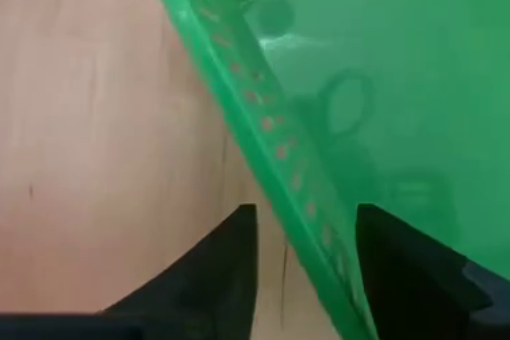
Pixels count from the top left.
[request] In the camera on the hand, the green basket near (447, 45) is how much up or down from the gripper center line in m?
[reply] 0.04 m up.
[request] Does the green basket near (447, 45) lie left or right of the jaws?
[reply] Right.
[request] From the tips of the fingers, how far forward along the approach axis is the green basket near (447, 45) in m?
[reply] 0.04 m.
